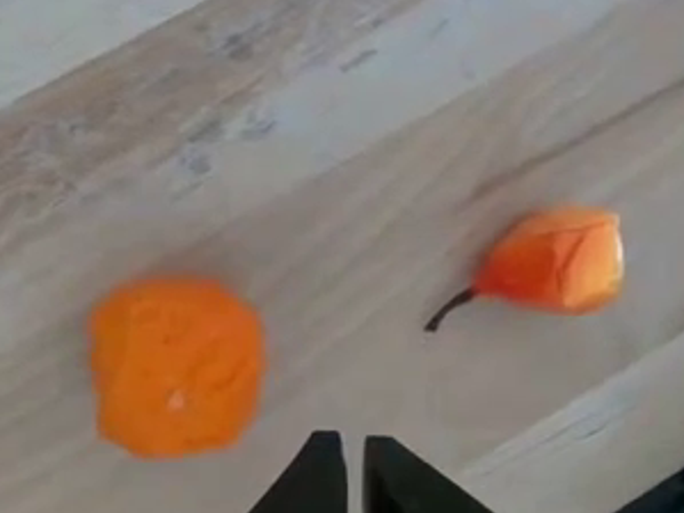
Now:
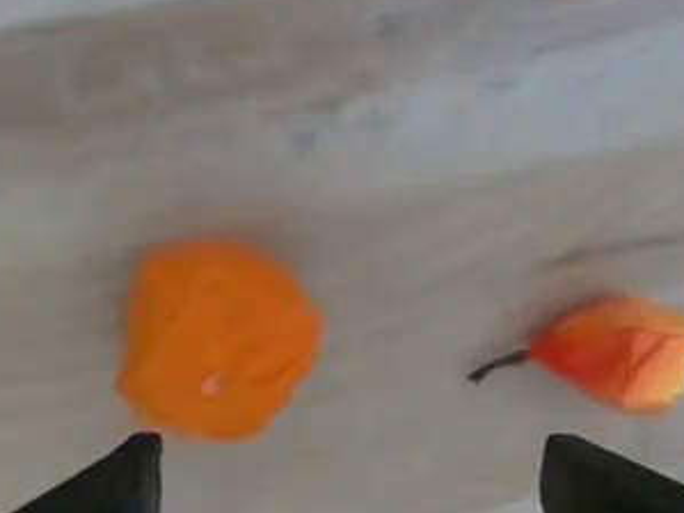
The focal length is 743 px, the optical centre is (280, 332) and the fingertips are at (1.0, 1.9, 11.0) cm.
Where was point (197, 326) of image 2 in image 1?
[146, 354]
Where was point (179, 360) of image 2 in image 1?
[138, 390]
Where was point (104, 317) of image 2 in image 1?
[72, 377]
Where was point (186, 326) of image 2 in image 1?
[135, 357]
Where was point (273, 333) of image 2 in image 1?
[215, 340]
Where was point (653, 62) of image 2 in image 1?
out of view
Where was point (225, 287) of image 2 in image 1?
[157, 314]
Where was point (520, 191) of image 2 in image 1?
[410, 146]
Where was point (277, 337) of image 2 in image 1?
[221, 343]
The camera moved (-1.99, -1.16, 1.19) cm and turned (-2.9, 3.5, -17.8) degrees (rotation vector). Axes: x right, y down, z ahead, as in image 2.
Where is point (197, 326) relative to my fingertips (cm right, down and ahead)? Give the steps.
Match in image 1: (146, 354)
Lens distortion: small
Without the rotation = (146, 354) rotated by (2.9, -3.5, 17.8) degrees = (105, 267)
Disparity in x = 105 - 197 = -92 px
Pixels from centre = 105 - 280 = -175 px
Depth = (focal length * move right - pixels from centre * move ahead) / disparity = (743 * (-1.99) - (-175) * 1.19) / (-92) = (-1478.57 - (-208.25)) / (-92) = -1270.32 / (-92) = 13.8 cm
Right of the camera = (x - centre x) * depth / focal length = (197 - 280) * 13.8 / 743 = -1.5 cm
Down from the camera = (y - centre y) * depth / focal length = (326 - 332) * 13.8 / 743 = -0.1 cm
Offset = (right, down, depth) - fingertips = (-1.5, -0.1, 13.8) - (1.0, 1.9, 11.0) = (-2.5, -2.0, 2.8) cm
Is that point where the fingertips would close? no
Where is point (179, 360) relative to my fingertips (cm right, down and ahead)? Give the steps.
Match in image 1: (138, 390)
Lens distortion: small
Without the rotation = (138, 390) rotated by (2.9, -3.5, 17.8) degrees = (86, 300)
Disparity in x = 86 - 179 = -93 px
Pixels from centre = 86 - 280 = -194 px
Depth = (focal length * move right - pixels from centre * move ahead) / disparity = (743 * (-1.99) - (-194) * 1.19) / (-93) = (-1478.57 - (-230.86)) / (-93) = -1247.71 / (-93) = 13.4 cm
Right of the camera = (x - centre x) * depth / focal length = (179 - 280) * 13.4 / 743 = -1.8 cm
Down from the camera = (y - centre y) * depth / focal length = (360 - 332) * 13.4 / 743 = 0.5 cm
Offset = (right, down, depth) - fingertips = (-1.8, 0.5, 13.4) - (1.0, 1.9, 11.0) = (-2.8, -1.4, 2.4) cm
Is that point where the fingertips would close? no
